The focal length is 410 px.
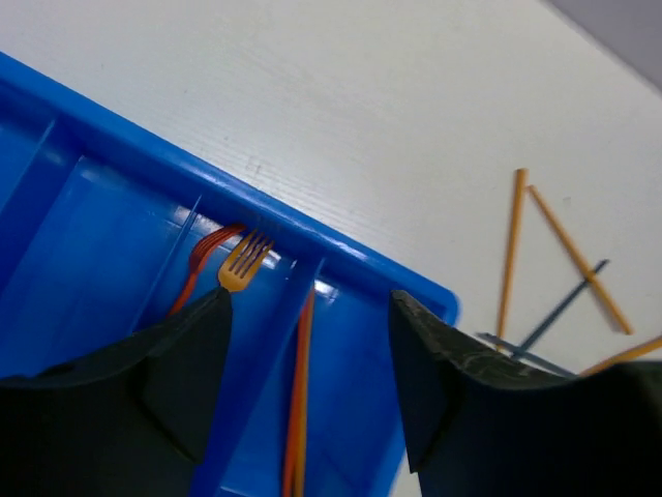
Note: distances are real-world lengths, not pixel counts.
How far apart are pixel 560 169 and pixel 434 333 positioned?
0.377m

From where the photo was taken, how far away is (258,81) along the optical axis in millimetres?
304

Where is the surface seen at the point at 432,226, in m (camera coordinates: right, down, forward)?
(0.094, -0.023, 0.350)

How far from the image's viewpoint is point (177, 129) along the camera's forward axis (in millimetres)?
286

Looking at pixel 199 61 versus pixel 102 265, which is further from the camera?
pixel 199 61

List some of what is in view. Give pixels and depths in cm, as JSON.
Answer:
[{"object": "blue bin", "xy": [93, 249], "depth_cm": 26.5}]

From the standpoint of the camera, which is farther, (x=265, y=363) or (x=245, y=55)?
(x=245, y=55)

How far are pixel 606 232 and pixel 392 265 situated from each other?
30.6 cm

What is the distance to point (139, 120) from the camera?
0.278 metres

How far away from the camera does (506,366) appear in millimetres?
78

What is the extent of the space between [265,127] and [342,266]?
0.122 metres

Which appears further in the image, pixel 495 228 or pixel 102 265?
pixel 495 228

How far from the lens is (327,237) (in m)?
0.231

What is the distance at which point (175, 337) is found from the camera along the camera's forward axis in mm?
98

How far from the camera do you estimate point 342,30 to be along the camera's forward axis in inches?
12.84

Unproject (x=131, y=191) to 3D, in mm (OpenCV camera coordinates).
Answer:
(-129, -41, 272)

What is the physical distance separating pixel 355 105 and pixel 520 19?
7.91 inches

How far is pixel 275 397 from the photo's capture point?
30.1cm
